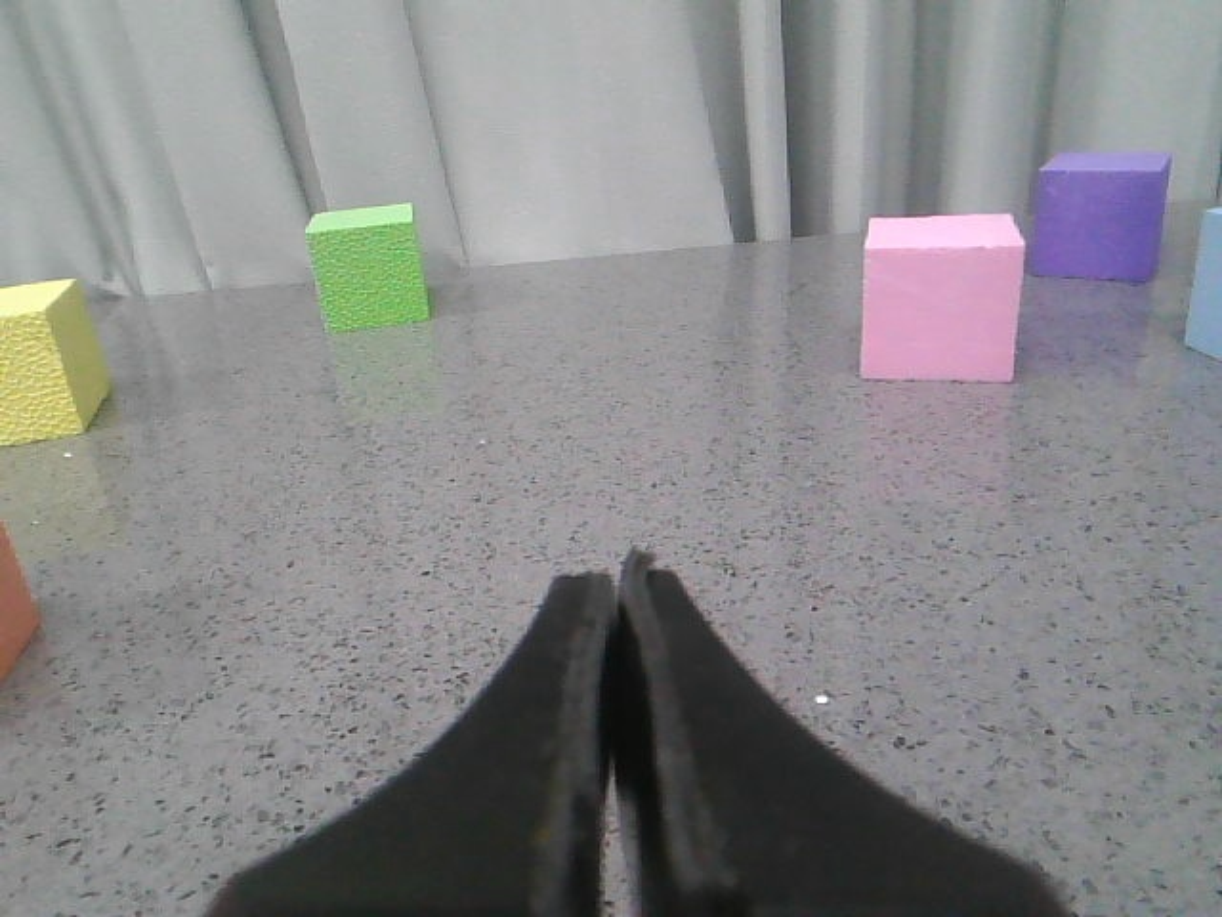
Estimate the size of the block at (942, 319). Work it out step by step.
Real span ≈ 7.6 cm
Edge pixels: (941, 378), (944, 216)
Apparent span = √((944 - 941)² + (378 - 216)²) = 162 px
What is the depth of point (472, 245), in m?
0.691
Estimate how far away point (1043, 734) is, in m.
0.215
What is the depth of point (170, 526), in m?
0.348
